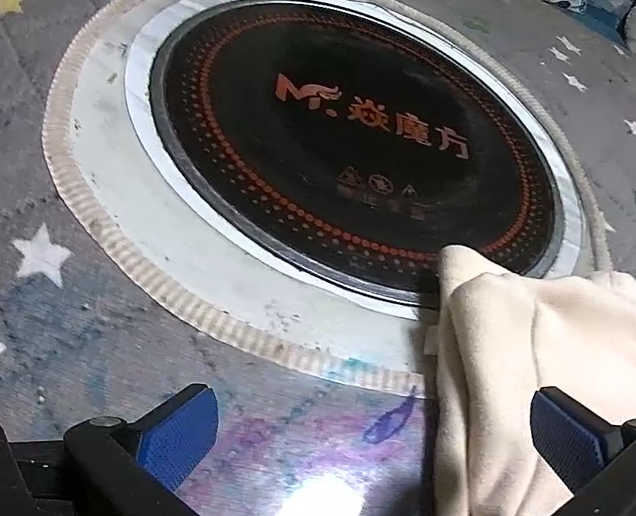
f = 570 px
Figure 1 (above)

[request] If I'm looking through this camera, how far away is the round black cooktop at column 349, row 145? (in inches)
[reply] Approx. 11.0 inches.
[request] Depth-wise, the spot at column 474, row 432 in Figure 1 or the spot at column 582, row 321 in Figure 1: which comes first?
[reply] The spot at column 474, row 432 in Figure 1.
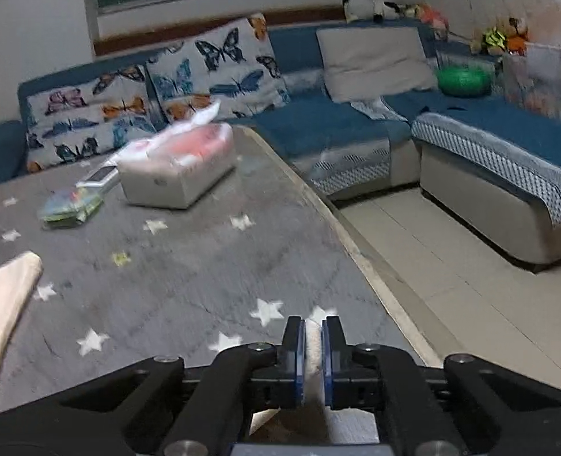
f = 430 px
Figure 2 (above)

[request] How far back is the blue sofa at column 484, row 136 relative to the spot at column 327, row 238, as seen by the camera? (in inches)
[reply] Approx. 40.5 inches.
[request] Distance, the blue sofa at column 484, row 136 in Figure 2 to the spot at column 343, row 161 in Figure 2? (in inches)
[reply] Approx. 22.0 inches.
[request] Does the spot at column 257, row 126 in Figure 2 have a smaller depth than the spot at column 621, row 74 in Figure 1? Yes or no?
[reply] No.
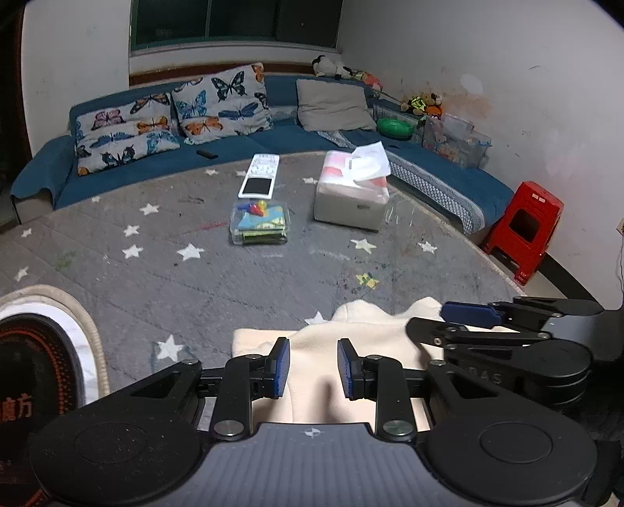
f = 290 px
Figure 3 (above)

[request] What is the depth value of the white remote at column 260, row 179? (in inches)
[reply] Approx. 16.0 inches.
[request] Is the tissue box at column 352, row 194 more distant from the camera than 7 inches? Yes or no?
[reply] Yes.
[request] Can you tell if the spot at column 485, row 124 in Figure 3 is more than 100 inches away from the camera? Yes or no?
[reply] No.
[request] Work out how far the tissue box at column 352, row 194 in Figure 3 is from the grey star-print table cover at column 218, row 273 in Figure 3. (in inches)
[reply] Approx. 7.0 inches.
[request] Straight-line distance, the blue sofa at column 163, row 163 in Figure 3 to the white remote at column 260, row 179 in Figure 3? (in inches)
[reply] Approx. 43.9 inches.
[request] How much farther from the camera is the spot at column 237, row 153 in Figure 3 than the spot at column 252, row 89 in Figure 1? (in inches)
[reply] 43.4 inches.
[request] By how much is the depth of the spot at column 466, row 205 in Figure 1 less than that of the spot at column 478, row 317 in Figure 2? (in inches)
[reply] 34.3 inches.
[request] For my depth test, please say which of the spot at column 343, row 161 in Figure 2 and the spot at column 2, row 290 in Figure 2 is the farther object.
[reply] The spot at column 343, row 161 in Figure 2.
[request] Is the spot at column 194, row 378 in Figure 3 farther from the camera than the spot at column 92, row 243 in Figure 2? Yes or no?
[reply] No.
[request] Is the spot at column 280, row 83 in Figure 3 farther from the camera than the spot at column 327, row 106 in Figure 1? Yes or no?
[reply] Yes.
